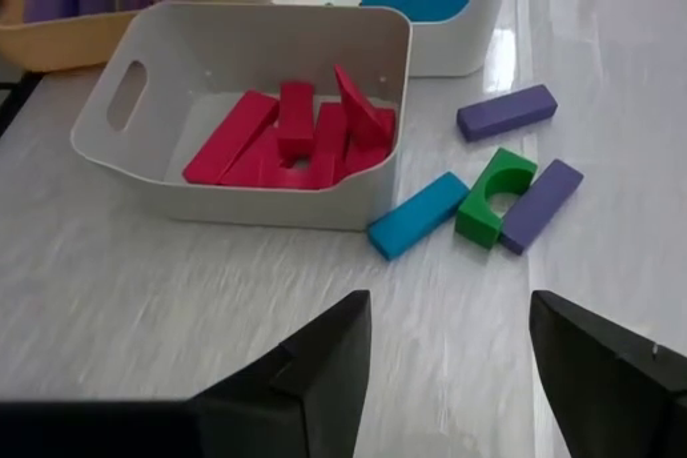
From the camera's view, to reach the green arch-shaped block at (495, 193), which way must the red blocks travel horizontally?
Options: left | right
=> right
The red blocks: which way does the blue block at (418, 213) have to move to get there, right or left?
Options: right | left
=> left
Which direction, right or left, would a robot push the blue block at (418, 213) to get it to the grey tray at (179, 187)?
Options: left | right
=> left
Can you tell me if the purple block at (541, 204) is too wide for a gripper that opens to 2.1 inches?
Options: No | Yes
=> No
